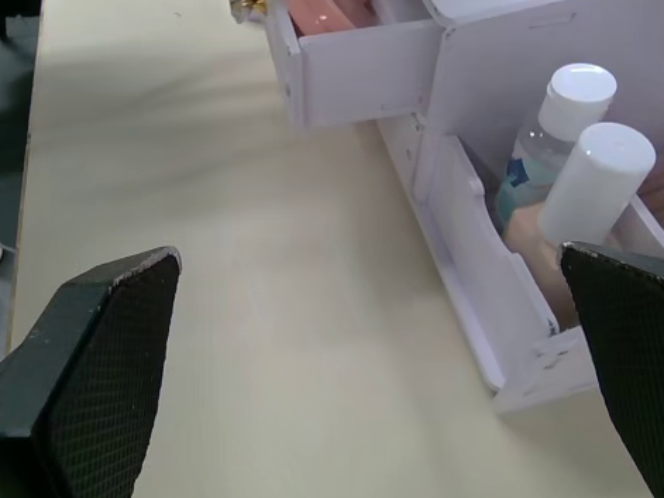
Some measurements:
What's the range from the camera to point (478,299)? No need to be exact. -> roughly 254 millimetres
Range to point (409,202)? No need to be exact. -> roughly 317 millimetres
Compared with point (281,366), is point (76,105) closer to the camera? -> no
